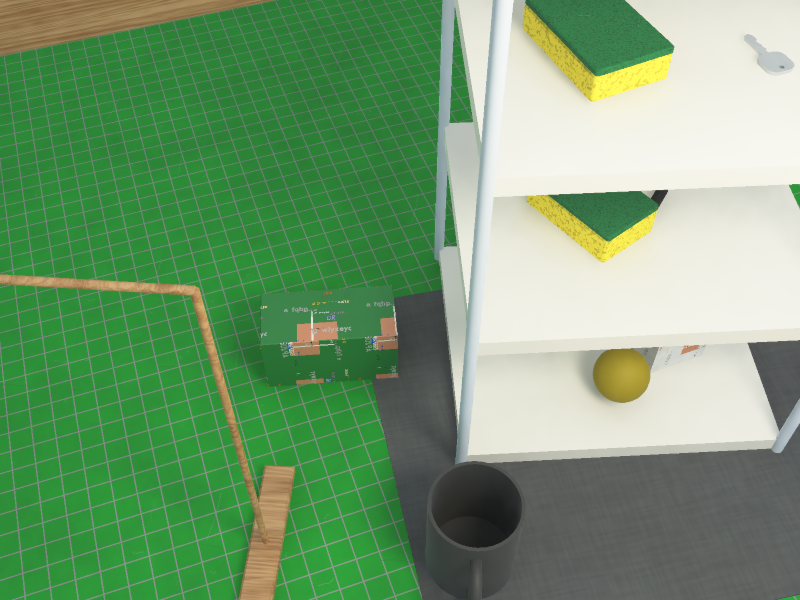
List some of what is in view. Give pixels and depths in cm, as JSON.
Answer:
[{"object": "sponge", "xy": [599, 44], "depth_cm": 65.9}, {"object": "box", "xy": [329, 335], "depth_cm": 92.6}]

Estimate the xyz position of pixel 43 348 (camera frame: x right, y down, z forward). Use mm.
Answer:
(-392, 53, 1014)

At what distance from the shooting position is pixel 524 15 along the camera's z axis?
0.707m

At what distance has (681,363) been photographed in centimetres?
97.2

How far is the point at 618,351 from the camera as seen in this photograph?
916 millimetres

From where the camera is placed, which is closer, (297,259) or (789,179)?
(789,179)

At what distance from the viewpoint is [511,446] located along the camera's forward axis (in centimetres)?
91.1

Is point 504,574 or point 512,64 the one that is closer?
point 512,64

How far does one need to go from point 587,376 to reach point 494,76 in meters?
0.490

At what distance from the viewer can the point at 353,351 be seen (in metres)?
0.941

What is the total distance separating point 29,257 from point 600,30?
2.435 feet

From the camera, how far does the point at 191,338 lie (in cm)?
102.2

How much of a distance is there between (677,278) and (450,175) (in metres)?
0.234

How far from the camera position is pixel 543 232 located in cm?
83.8

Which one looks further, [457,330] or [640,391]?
[457,330]

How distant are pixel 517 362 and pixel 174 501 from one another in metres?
0.376

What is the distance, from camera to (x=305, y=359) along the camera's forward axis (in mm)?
944

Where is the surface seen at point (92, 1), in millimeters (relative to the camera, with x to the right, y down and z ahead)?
(-990, -961, 2966)
